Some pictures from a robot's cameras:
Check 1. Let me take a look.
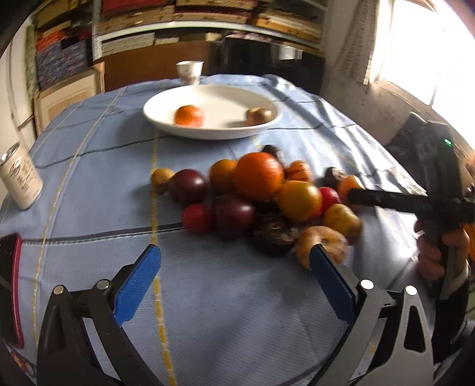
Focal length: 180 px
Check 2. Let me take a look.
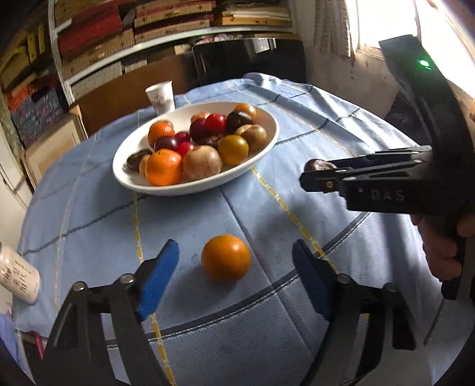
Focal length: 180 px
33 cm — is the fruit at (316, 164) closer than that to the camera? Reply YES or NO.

YES

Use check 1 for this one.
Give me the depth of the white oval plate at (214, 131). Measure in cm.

About 22.9 cm

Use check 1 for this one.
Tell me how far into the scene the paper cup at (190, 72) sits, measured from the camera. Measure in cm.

About 43.3 cm

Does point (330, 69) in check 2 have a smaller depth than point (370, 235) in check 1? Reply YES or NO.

NO

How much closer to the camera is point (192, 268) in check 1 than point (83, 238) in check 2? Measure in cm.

3.9 cm

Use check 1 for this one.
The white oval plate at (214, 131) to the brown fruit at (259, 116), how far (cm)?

About 9.9 cm

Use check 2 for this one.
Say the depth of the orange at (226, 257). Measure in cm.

About 12.2 cm

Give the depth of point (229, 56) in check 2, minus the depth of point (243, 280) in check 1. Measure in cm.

86.8 cm

